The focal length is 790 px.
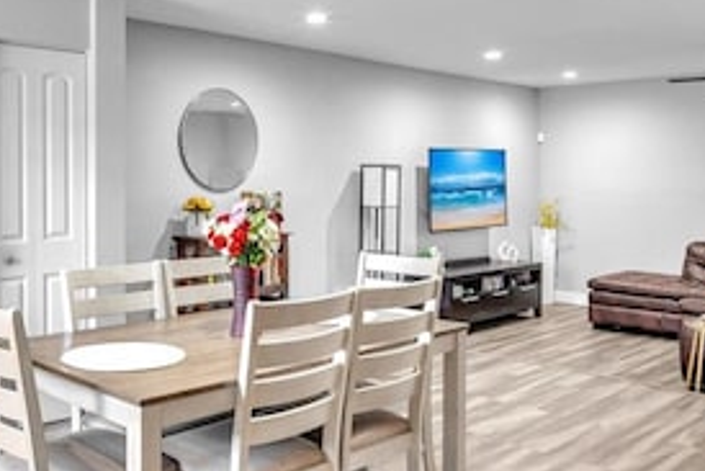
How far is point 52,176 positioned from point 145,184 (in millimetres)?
1170

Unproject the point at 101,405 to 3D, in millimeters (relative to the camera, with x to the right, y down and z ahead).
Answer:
(-725, 486, 2217)

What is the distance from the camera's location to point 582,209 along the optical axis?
9.34 m

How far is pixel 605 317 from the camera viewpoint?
7.54 metres

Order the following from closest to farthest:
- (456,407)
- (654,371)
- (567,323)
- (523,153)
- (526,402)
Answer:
(456,407) < (526,402) < (654,371) < (567,323) < (523,153)

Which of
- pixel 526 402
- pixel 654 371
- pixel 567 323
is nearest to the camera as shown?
pixel 526 402

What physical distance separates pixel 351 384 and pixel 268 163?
376 centimetres

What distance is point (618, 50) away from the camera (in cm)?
673

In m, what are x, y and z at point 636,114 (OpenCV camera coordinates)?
(2.99, -1.32, 8.90)

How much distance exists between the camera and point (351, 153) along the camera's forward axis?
23.1 ft

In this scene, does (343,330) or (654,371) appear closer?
(343,330)

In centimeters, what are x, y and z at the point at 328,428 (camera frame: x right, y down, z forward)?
(-9, 62, 260)

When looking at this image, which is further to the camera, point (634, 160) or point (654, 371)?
point (634, 160)

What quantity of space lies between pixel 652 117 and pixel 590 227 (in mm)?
1357

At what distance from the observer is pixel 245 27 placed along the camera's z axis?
17.9ft

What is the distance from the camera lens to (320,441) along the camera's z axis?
9.25ft

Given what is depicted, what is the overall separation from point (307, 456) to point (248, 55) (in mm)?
4043

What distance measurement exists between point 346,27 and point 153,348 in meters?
3.50

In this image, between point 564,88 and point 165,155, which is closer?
point 165,155

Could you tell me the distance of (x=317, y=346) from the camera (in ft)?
7.97

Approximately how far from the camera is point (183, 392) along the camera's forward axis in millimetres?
2171

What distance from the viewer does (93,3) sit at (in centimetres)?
417

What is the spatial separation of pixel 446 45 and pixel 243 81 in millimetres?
1673
